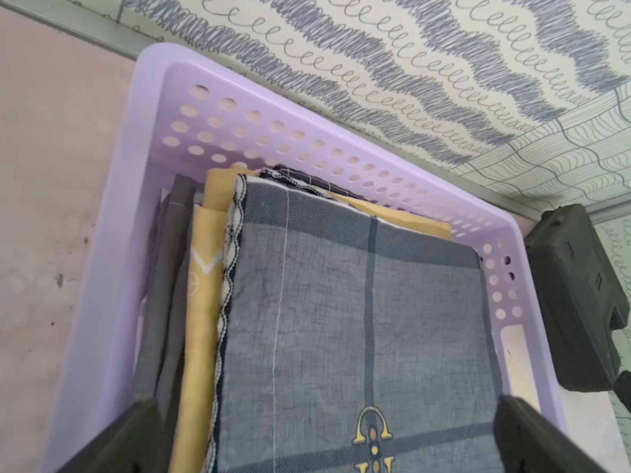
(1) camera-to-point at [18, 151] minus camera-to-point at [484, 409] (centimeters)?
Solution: -6.4 cm.
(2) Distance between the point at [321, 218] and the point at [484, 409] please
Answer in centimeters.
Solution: 17.2 cm.
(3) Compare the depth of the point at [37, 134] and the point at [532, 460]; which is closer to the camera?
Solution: The point at [532, 460].
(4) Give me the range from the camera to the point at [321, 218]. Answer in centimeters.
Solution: 19.9 cm.
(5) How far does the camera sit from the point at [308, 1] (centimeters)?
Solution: 23.5 cm.
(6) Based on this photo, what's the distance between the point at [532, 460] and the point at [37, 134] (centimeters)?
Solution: 24.1 cm.
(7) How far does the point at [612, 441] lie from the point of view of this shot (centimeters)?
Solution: 51.0 cm.
